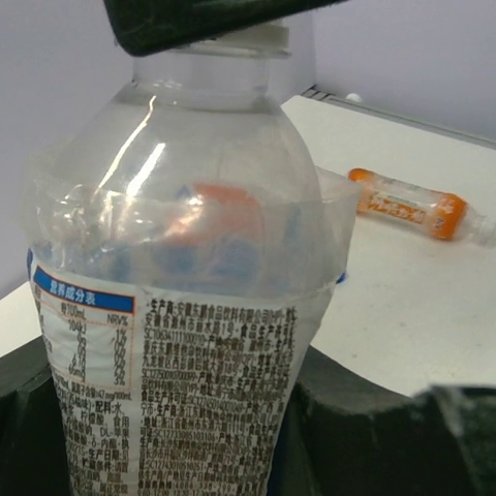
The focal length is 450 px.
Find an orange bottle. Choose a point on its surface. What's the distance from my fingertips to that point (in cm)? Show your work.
Where the fingertips would meet: pixel (180, 304), depth ~ 14.9 cm
Orange bottle: pixel (425, 209), depth ~ 64.0 cm
Ahead = object depth - fingertip depth = 64.0 - 14.9 = 49.1 cm
Right of the fingertips ~ 33.5 cm
Down from the fingertips ~ -8.1 cm
Total distance = sqrt(ahead**2 + right**2 + down**2) = sqrt(49.1**2 + 33.5**2 + (-8.1)**2) = 60.0 cm
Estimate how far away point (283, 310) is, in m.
0.066
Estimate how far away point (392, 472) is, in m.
0.043
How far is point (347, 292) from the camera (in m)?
0.629
